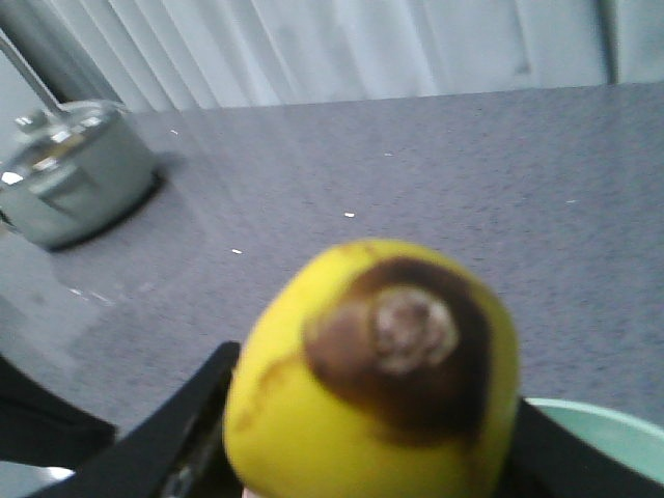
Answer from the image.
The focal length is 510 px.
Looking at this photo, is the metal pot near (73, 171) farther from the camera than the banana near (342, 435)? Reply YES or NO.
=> YES
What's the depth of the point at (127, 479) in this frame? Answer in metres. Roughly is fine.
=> 0.07 m
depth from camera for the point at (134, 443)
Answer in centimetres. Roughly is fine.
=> 7 cm
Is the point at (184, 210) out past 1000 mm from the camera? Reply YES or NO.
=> NO
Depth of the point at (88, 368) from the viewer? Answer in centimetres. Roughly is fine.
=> 57 cm
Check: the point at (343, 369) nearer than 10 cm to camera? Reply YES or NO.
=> YES
